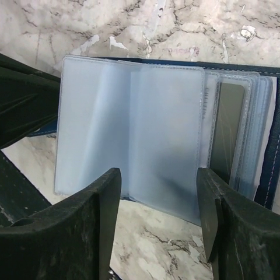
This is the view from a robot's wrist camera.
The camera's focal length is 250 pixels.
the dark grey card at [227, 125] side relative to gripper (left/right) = right
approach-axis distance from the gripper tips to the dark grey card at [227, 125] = 0.015m
